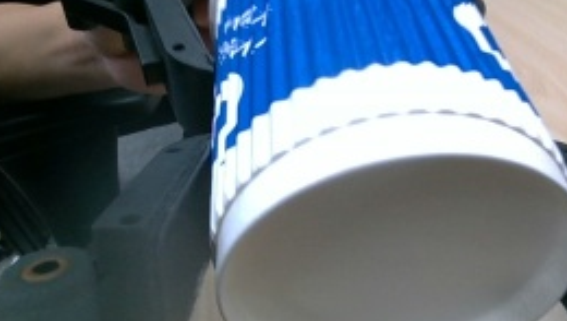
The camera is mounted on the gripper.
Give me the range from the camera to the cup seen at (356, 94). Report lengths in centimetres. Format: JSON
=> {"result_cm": 6.6}
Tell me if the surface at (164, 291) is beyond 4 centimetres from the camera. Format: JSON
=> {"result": true}
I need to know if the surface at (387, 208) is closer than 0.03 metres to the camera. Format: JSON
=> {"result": false}
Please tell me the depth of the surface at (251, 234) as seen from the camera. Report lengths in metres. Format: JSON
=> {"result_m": 0.067}
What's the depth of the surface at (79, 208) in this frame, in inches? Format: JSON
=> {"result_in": 16.4}
